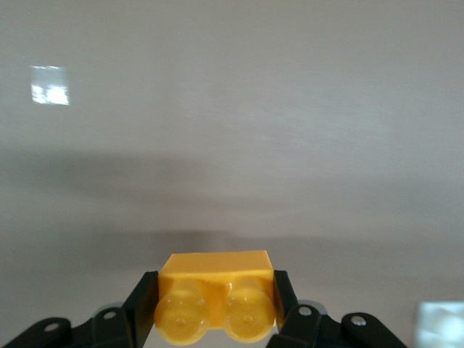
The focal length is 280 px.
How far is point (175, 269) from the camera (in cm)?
15.7
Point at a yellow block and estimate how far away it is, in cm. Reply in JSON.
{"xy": [210, 290], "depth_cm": 14.7}
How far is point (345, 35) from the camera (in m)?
0.24
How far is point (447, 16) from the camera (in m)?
0.25
